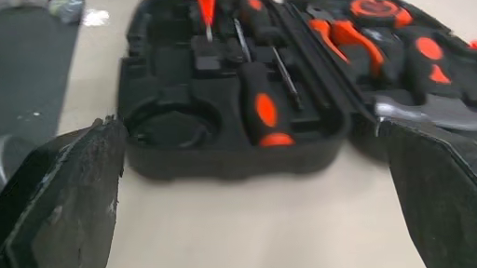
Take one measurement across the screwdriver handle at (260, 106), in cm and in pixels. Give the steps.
Actual size ≈ 2.5 cm
Endpoints: (243, 112), (276, 101)
Size in pixels = √((276 − 243)² + (112 − 101)²) = 35 px
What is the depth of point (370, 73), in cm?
30.5
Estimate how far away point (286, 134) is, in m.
0.226
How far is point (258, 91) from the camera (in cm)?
25.5
